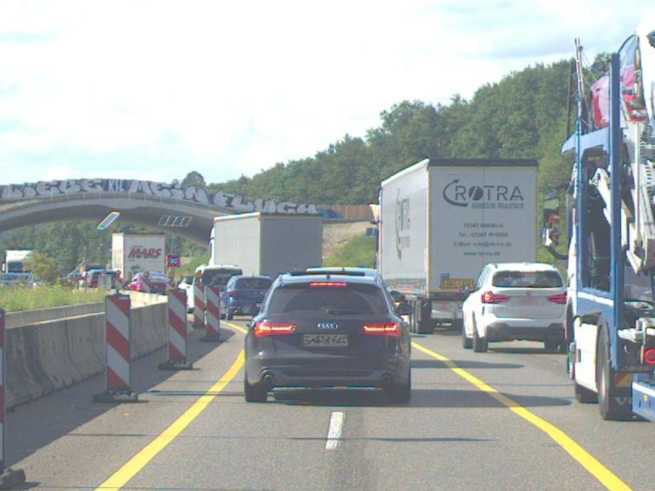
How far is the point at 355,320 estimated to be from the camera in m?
30.0

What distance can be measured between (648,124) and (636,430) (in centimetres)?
287

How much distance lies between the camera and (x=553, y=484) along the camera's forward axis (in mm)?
19331

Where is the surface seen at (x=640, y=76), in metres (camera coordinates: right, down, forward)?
(2.93, -1.57, 26.13)

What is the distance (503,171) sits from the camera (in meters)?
63.7

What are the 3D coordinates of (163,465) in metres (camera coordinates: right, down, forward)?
(-1.22, 1.63, 20.74)

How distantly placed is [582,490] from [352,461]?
8.74ft

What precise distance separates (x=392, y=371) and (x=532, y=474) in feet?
31.7

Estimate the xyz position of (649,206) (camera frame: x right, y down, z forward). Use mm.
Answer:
(3015, -366, 26086)

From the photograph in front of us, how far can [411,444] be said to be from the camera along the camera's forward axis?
77.0ft

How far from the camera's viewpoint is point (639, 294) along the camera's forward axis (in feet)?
85.7

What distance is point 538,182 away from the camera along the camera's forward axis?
209 feet

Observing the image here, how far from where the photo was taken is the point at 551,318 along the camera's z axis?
50.5 metres

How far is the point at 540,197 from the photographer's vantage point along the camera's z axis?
63.7 metres

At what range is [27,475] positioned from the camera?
18.7 meters
